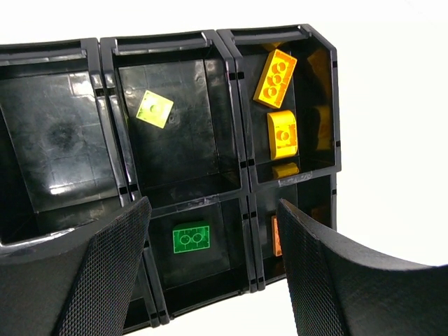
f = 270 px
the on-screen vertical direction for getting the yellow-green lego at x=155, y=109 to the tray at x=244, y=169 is down
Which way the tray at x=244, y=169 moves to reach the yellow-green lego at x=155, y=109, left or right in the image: left.
